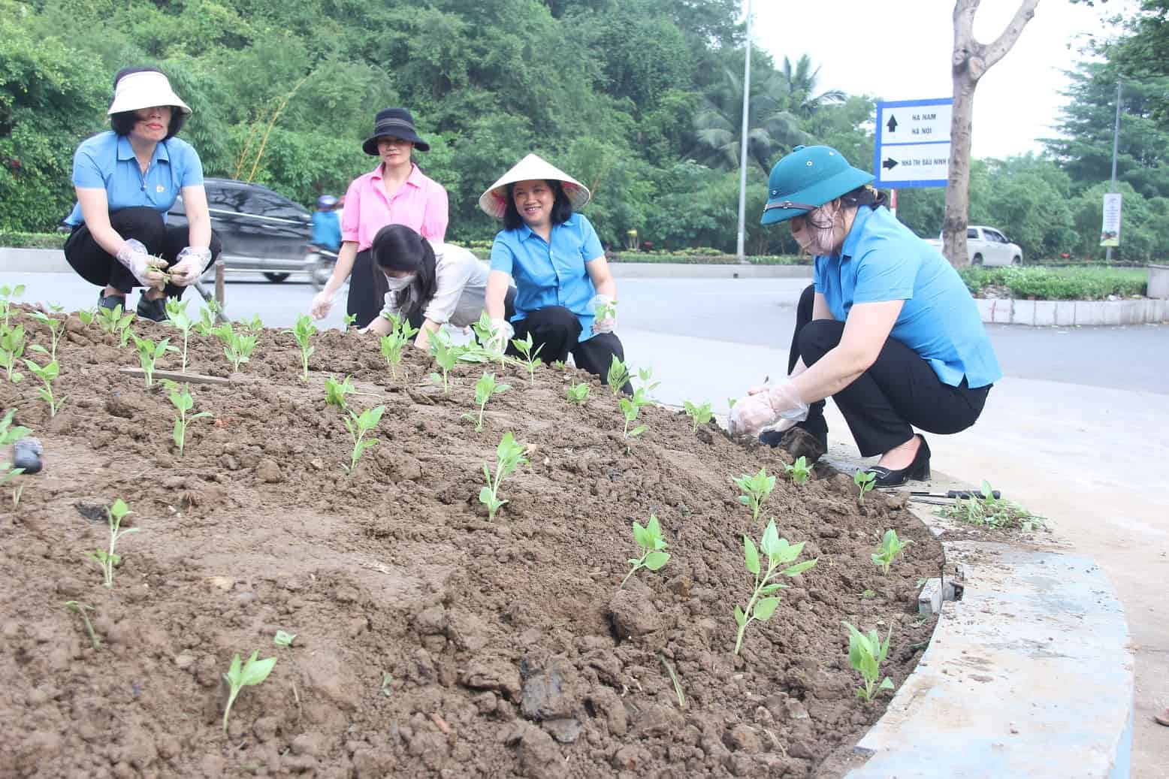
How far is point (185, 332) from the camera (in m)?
3.619
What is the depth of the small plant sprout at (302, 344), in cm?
362.9
